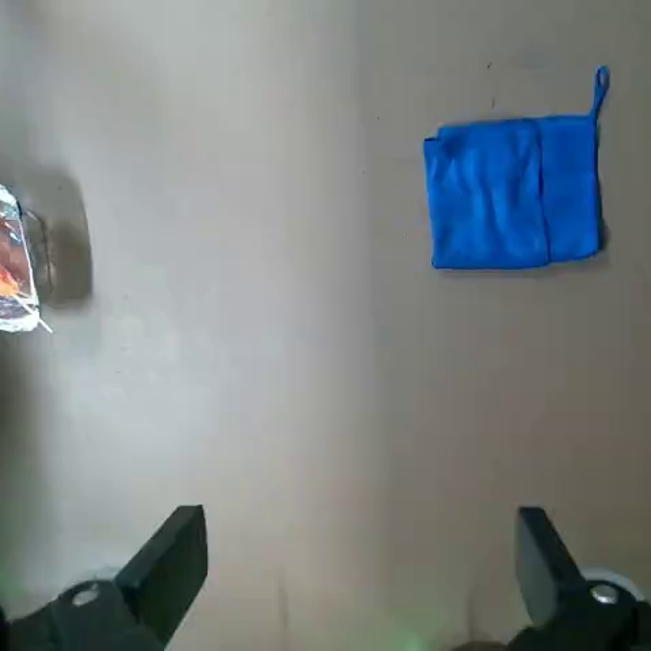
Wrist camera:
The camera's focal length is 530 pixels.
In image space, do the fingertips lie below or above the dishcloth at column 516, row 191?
below
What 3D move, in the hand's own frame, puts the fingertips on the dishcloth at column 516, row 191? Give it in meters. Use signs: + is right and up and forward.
(0.131, 0.148, 0.396)
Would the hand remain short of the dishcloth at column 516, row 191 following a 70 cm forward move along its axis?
no
